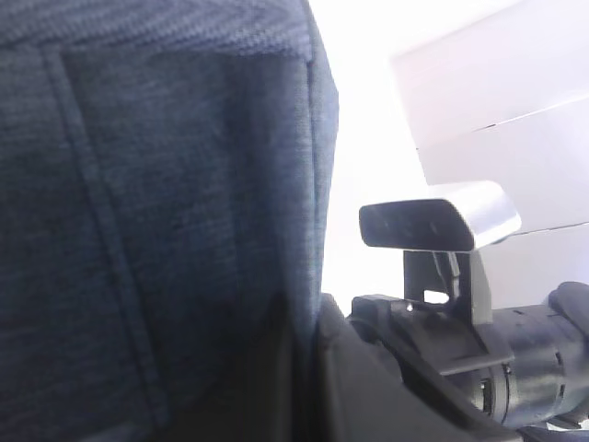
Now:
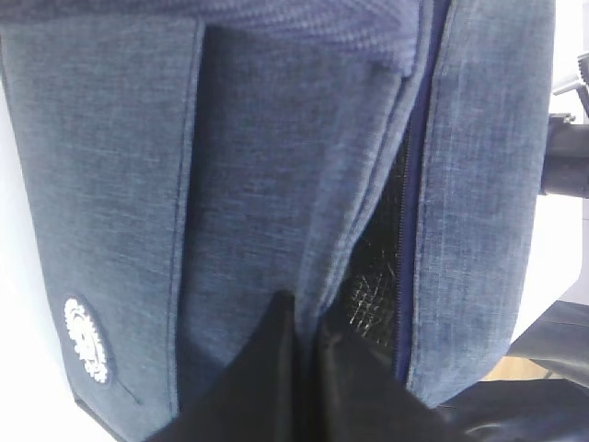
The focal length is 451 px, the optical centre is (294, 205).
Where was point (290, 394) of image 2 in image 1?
on the gripper
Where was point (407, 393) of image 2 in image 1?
on the gripper
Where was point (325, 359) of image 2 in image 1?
on the gripper
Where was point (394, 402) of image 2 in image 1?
on the gripper
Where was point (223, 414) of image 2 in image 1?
on the gripper
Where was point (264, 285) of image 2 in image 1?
moved
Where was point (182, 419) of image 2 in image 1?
on the gripper
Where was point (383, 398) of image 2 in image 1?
on the gripper
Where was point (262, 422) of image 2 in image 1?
on the gripper
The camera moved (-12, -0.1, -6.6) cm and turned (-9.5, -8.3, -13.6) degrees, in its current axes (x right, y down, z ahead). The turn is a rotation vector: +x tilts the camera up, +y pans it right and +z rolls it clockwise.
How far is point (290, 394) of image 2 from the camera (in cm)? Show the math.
In image 1: it moves with the camera, so can't triangulate
Estimated depth ~ 7.5 cm
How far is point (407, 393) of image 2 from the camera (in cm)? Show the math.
In image 1: it moves with the camera, so can't triangulate
Estimated depth ~ 7.4 cm
